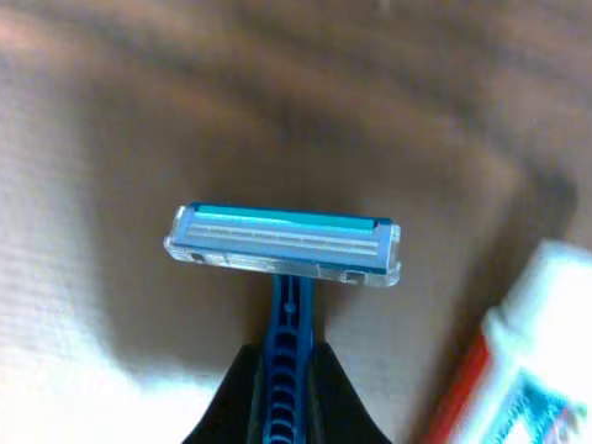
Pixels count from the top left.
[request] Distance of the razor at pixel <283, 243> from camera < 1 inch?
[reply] No.
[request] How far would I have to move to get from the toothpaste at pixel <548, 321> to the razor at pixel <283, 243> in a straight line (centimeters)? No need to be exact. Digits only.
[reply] 6
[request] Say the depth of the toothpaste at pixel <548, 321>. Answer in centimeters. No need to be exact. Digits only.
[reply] 8
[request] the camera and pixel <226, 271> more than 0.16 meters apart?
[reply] No.
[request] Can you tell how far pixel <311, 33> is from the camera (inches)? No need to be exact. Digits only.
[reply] 3
